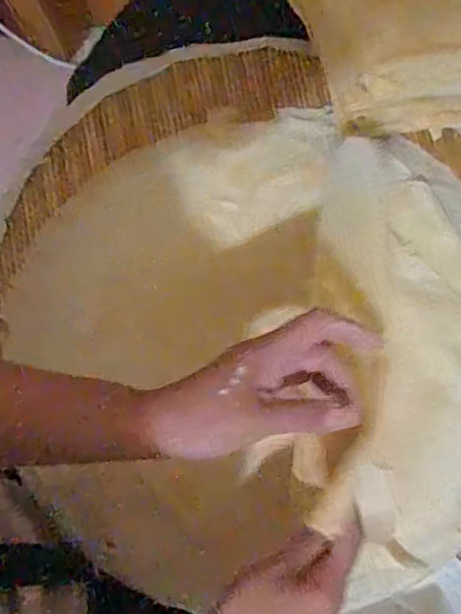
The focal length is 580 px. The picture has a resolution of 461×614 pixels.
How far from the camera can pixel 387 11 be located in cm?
55.8

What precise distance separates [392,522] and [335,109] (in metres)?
0.40

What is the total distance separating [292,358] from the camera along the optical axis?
37.2 centimetres

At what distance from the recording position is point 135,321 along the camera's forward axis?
585mm

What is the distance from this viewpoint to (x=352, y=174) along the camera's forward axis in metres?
0.56

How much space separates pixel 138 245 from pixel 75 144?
0.404ft

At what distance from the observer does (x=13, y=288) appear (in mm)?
579

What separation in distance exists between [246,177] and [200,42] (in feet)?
0.53

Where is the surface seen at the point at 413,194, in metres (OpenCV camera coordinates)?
(0.181, -0.111, 0.557)

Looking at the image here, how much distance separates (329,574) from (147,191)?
39.5 centimetres

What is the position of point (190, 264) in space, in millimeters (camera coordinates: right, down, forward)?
(-39, -44, 585)

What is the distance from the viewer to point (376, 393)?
40.8 centimetres

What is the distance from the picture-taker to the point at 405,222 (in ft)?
1.83

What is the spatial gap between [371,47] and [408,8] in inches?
1.85

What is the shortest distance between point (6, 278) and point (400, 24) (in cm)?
45.8

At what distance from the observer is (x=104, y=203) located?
0.60m

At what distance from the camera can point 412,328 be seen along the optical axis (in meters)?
0.55

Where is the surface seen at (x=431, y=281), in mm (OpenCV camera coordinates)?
(196, -25, 550)
